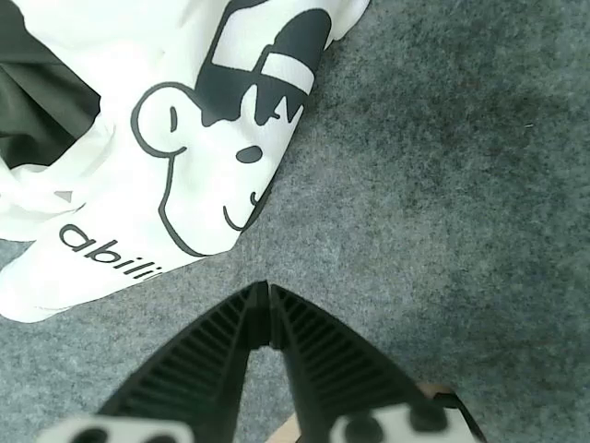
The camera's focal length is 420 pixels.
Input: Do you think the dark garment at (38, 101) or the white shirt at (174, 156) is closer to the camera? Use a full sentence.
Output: Of the dark garment at (38, 101) and the white shirt at (174, 156), the shallower in depth is the white shirt.
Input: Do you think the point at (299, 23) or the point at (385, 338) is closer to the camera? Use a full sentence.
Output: Of the point at (299, 23) and the point at (385, 338), the shallower in depth is the point at (299, 23).
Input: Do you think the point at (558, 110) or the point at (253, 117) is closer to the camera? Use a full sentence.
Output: Of the point at (558, 110) and the point at (253, 117), the shallower in depth is the point at (253, 117).
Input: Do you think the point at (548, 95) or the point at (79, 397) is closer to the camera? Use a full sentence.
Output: Of the point at (548, 95) and the point at (79, 397), the shallower in depth is the point at (548, 95).
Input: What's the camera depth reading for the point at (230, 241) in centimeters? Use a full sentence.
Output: The camera depth at the point at (230, 241) is 18.9 cm.
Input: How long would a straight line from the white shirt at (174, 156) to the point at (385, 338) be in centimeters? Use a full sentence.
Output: The point at (385, 338) lies at a distance from the white shirt at (174, 156) of about 15.2 cm.
